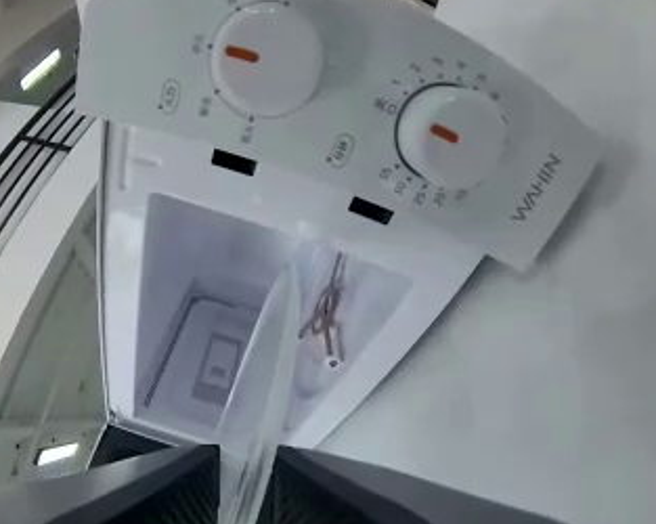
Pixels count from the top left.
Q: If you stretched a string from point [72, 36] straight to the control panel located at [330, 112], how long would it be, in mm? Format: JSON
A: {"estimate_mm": 4933}
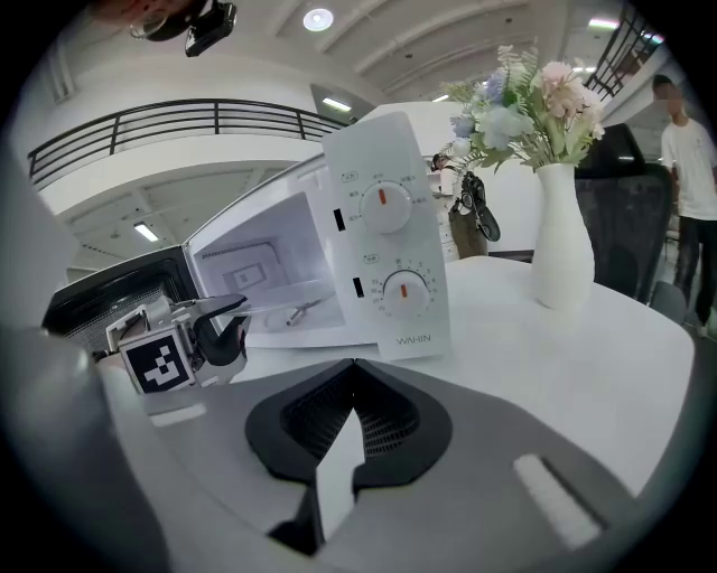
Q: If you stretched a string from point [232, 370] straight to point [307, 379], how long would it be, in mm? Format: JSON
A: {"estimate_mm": 142}
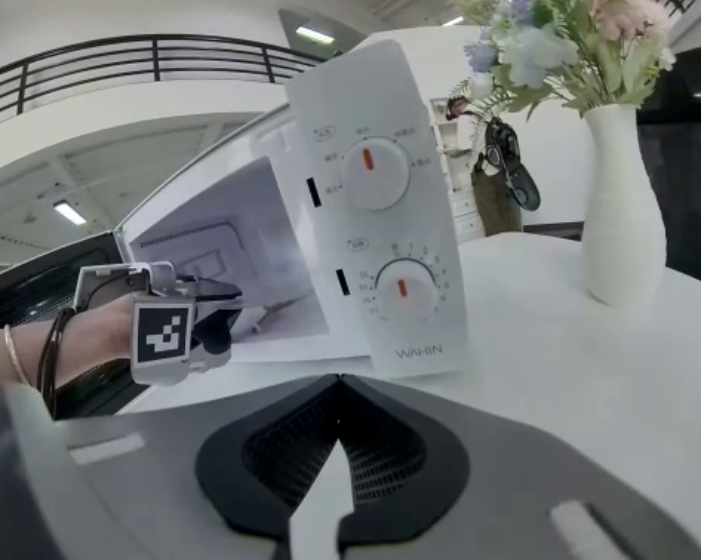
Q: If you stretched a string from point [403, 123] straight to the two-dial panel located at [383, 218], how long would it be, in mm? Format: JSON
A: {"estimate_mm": 53}
